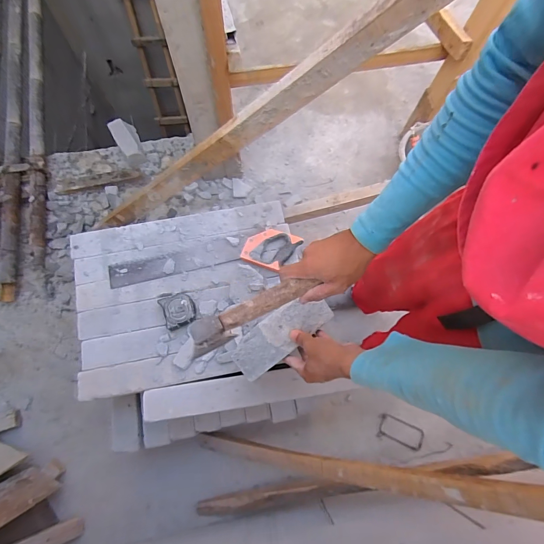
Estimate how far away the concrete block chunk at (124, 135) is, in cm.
143.2
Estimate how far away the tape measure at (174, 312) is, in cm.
84.9
